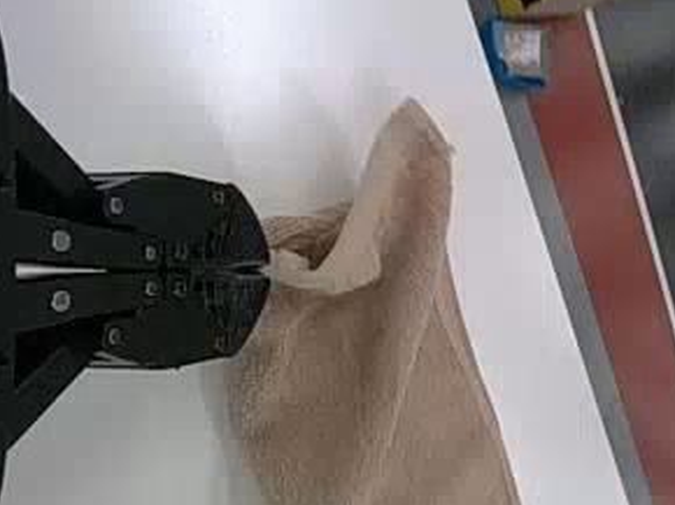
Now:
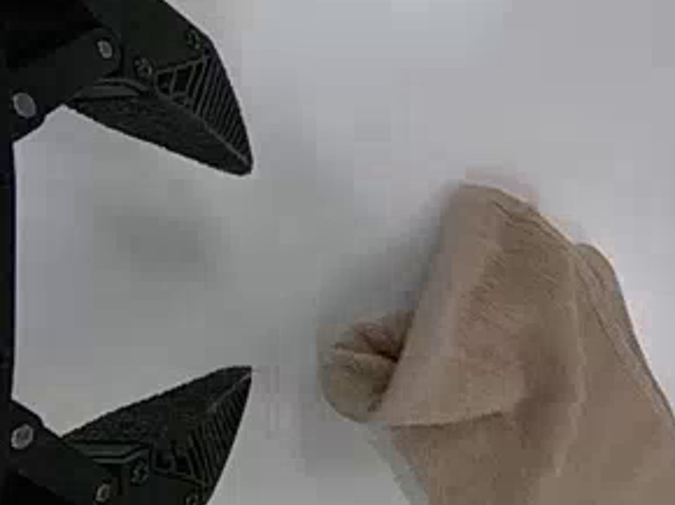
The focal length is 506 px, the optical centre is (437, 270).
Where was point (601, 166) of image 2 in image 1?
[336, 144]
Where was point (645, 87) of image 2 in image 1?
[392, 88]
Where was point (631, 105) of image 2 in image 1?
[376, 98]
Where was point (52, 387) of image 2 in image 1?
out of view
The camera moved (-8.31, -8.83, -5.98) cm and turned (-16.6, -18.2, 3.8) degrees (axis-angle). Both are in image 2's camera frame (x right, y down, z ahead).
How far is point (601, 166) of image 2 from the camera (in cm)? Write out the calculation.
Same point in image 1: (336, 144)
Lens distortion: small
Corrected for the turn = (336, 144) rotated by (16.6, 18.2, -3.8) degrees = (483, -24)
Shift in y = -24 - 166 = -190 px
Pixels from centre = -24 - 270 = -294 px
Depth = (focal length * move down - pixels from centre * move ahead) / shift = (506 * (-8.83) - (-294) * (-5.98)) / (-190) = (-4467.98 - 1758.12) / (-190) = -6226.1 / (-190) = 32.8 cm
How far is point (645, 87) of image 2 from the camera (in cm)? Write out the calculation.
Same point in image 1: (392, 88)
Lens distortion: small
Corrected for the turn = (392, 88) rotated by (16.6, 18.2, -3.8) degrees = (542, -112)
Shift in y = -112 - 87 = -199 px
Pixels from centre = -112 - 270 = -382 px
Depth = (focal length * move down - pixels from centre * move ahead) / shift = (506 * (-8.83) - (-382) * (-5.98)) / (-199) = (-4467.98 - 2284.36) / (-199) = -6752.34 / (-199) = 33.9 cm
